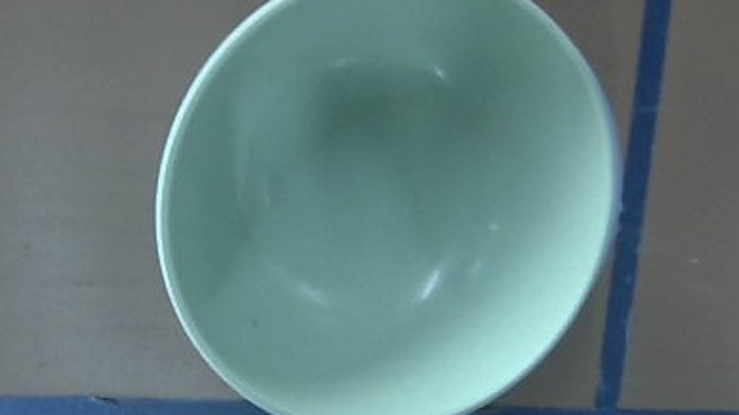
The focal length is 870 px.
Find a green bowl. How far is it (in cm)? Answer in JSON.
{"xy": [391, 172], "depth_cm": 30.6}
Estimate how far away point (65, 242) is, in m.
0.317
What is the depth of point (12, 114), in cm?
30.6
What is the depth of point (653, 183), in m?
0.324
